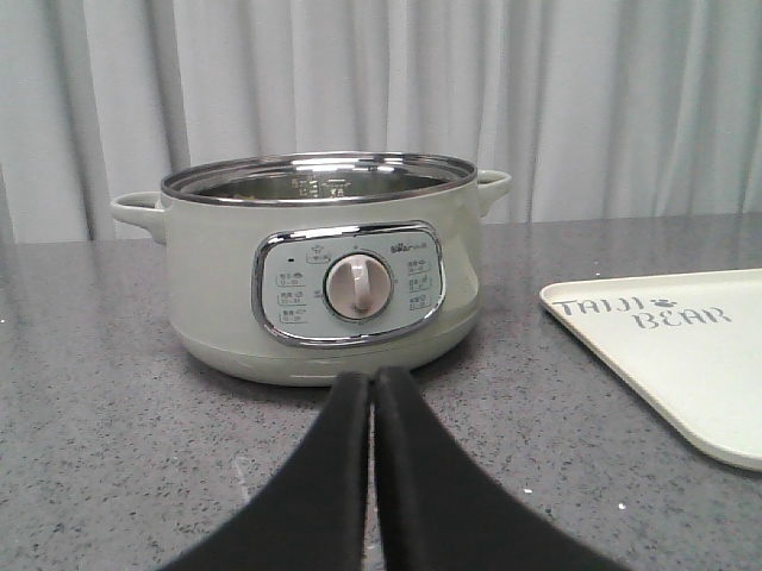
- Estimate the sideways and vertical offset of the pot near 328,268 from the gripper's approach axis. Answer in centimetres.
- 1.9 centimeters to the left, 5.9 centimeters down
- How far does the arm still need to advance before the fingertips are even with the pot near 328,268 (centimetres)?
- approximately 21.7 centimeters
